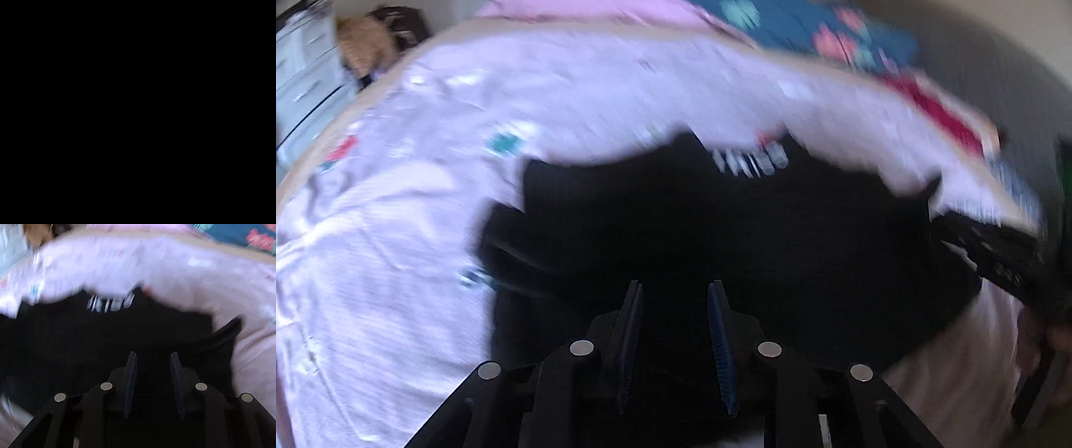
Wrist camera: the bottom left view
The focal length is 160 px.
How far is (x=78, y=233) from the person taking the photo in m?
0.928

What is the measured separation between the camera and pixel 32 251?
46.81 inches

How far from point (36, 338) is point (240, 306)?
0.410 m

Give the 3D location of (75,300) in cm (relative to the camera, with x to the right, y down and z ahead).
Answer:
(-13.2, -7.1, 30.0)

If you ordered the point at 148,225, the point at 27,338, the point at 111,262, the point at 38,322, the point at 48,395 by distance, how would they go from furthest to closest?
the point at 148,225 > the point at 111,262 > the point at 38,322 > the point at 27,338 > the point at 48,395

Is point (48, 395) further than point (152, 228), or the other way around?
point (152, 228)

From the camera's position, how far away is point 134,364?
0.350 ft

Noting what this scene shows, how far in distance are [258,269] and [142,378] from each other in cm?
53.7

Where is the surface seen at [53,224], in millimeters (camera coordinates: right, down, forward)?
(-1230, -1460, 1451)

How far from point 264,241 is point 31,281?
116.7cm

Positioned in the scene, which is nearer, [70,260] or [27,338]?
[27,338]

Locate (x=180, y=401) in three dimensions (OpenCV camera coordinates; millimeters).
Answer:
(22, 36, 75)

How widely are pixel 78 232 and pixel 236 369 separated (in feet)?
4.405

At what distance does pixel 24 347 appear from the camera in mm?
221

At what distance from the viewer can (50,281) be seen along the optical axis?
0.384 meters

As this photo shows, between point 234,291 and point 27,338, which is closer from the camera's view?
point 27,338

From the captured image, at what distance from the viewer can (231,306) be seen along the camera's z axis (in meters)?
0.275

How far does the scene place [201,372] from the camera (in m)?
0.176

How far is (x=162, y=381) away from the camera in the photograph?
0.571 feet

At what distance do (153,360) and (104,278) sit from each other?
0.897 feet

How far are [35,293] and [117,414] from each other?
0.418 metres

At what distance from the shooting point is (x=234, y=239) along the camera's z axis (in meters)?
0.615

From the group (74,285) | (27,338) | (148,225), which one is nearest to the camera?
(27,338)
